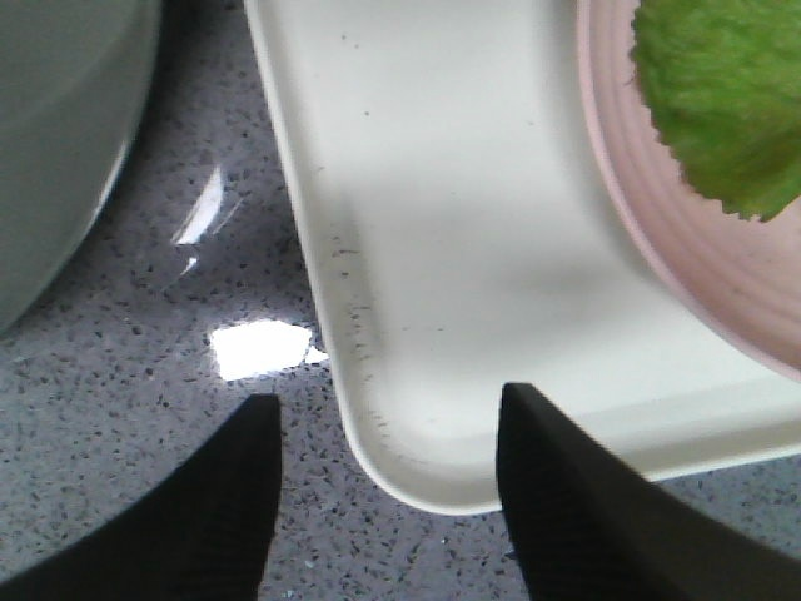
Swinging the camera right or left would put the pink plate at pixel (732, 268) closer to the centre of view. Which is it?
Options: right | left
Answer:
right
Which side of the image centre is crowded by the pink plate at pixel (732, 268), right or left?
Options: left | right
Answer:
right
